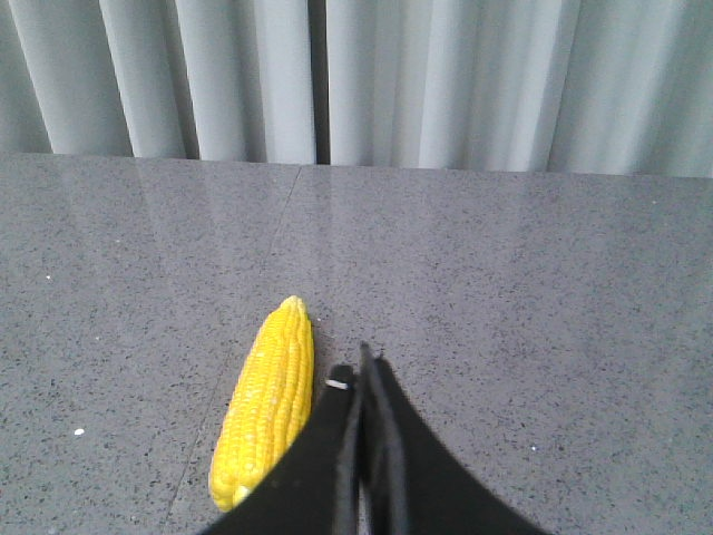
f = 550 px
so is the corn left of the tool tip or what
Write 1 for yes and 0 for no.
1
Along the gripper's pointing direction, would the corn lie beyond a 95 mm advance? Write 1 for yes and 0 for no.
1
